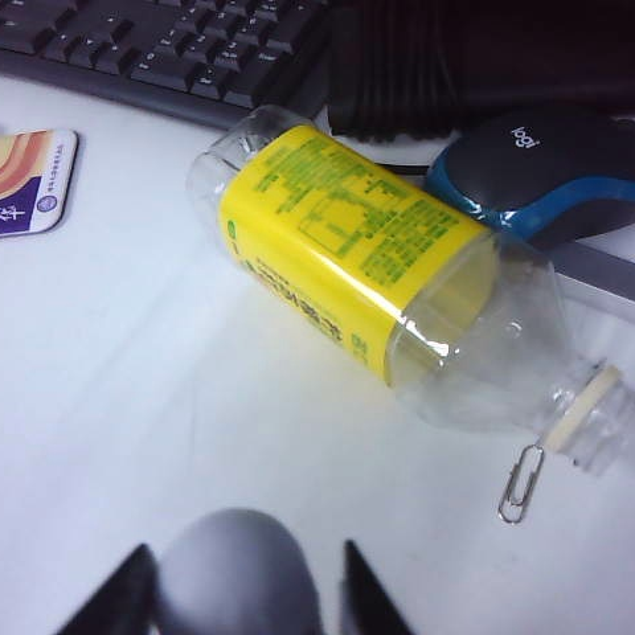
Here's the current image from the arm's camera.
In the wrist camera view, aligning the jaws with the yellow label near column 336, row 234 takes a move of 0.6 inches right and 0.1 inches up.
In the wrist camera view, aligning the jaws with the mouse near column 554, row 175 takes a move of 3.6 inches right and 0.5 inches up.
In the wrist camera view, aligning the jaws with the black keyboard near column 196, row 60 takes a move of 2.0 inches left and 1.3 inches up.
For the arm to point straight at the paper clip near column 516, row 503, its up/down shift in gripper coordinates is 3.0 inches down.
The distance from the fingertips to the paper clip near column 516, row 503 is 5.2 inches.
